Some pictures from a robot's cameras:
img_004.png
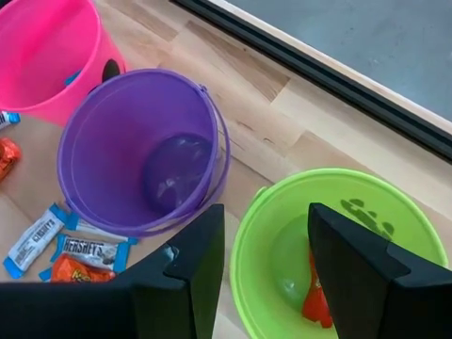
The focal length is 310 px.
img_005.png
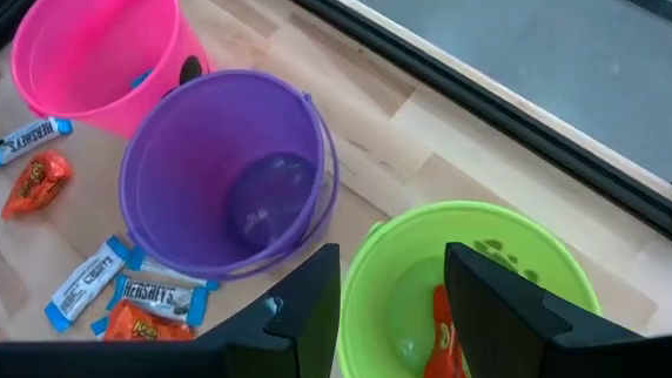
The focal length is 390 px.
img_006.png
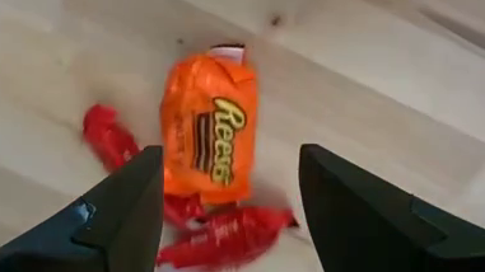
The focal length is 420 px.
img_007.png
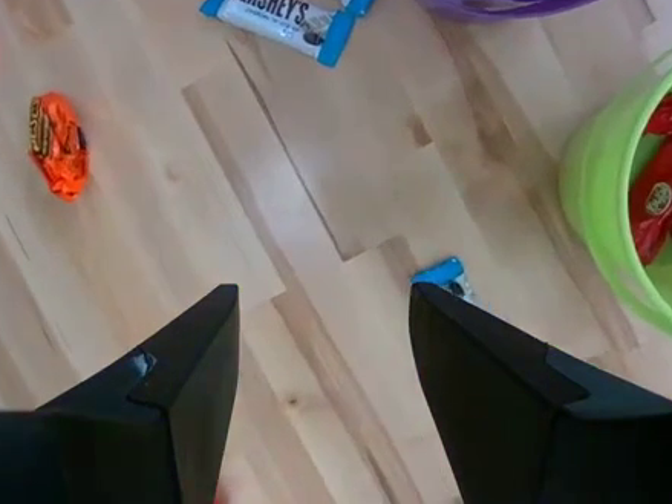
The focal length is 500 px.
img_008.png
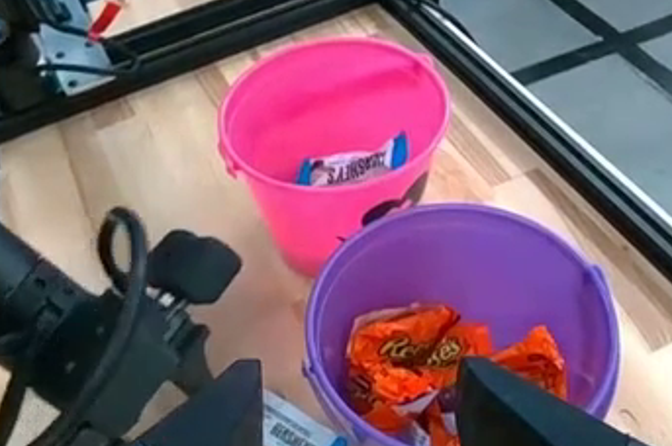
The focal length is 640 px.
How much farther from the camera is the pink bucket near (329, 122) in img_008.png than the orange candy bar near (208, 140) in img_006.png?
0.30m

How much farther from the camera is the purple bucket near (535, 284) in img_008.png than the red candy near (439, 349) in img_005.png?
0.05m

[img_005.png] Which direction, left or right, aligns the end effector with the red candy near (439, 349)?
Right

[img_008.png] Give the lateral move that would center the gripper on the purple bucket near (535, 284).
Right 0.11m

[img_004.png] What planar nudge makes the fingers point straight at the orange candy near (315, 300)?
Right 0.06m; down 0.17m

